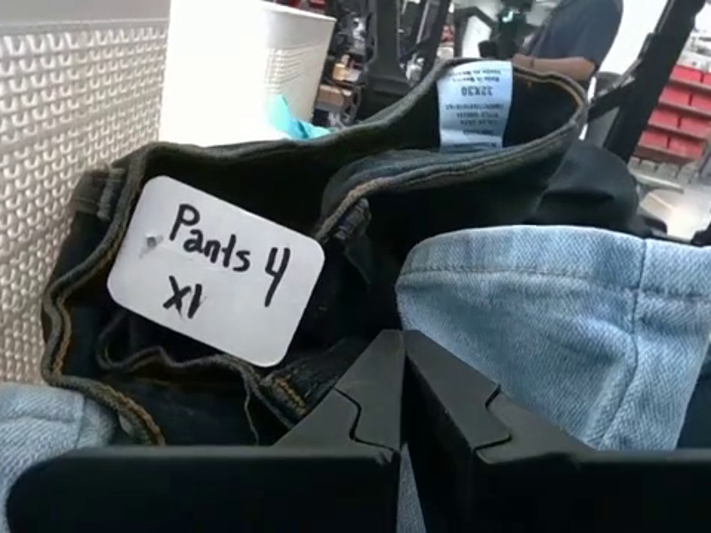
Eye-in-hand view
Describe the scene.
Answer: A black gripper is in front of a pile of denim, with dark pants and light blue fabric beside a white textured plastic surface. A white label with black handwriting lies on the dark pants. Behind them are a white container, a partly visible person and red bins or drawers.
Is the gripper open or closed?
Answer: It looks closed.
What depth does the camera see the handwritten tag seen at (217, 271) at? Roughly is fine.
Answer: Around 13 centimetres
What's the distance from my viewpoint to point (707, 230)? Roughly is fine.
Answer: Around 81 centimetres
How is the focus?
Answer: Mostly sharp up close, with a softer background.
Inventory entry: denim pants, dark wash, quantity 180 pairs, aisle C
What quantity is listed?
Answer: 180 pairs
